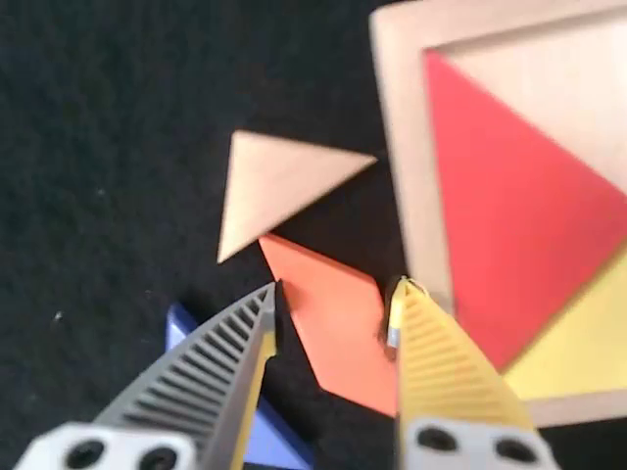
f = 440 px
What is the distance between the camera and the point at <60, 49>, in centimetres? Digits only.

11.0

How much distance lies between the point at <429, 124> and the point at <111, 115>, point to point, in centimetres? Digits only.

8.0

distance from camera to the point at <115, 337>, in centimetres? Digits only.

13.5

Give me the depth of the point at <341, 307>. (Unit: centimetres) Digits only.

12.1

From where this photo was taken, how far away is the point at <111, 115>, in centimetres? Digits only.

11.5

